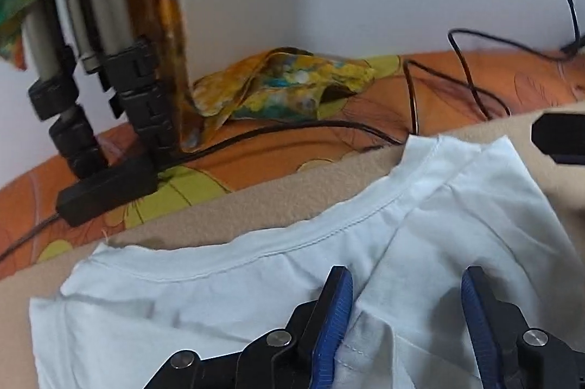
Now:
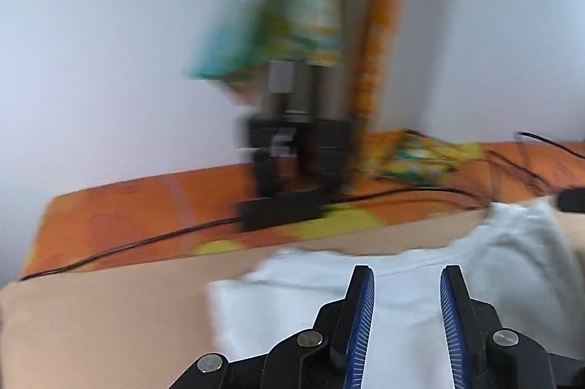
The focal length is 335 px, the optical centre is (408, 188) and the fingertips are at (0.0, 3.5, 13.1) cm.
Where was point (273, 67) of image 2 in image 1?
[30, 13]
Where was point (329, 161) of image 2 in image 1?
[139, 111]
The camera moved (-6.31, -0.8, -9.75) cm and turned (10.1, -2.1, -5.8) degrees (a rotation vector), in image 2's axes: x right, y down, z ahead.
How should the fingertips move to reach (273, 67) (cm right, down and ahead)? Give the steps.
In image 1: (30, 13)
Lens distortion: too large to triangulate
Estimated depth ≈ 16.5 cm
Right of the camera ≈ -7.4 cm
Down from the camera ≈ -6.7 cm
Offset = (right, down, depth) − fingertips = (-7.4, -6.7, 16.5) − (0.0, 3.5, 13.1) = (-7.4, -10.2, 3.4) cm
Would closing now pinch that exact spot? no
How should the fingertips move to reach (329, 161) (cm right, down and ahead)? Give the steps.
In image 1: (139, 111)
Lens distortion: too large to triangulate
Estimated depth ≈ 22.7 cm
Right of the camera = (x − centre x) × depth / focal length = (329 − 408) × 22.7 / 335 = -5.4 cm
Down from the camera = (y − centre y) × depth / focal length = (161 − 188) × 22.7 / 335 = -1.8 cm
Offset = (right, down, depth) − fingertips = (-5.4, -1.8, 22.7) − (0.0, 3.5, 13.1) = (-5.4, -5.3, 9.6) cm
Would closing now pinch that exact spot? no
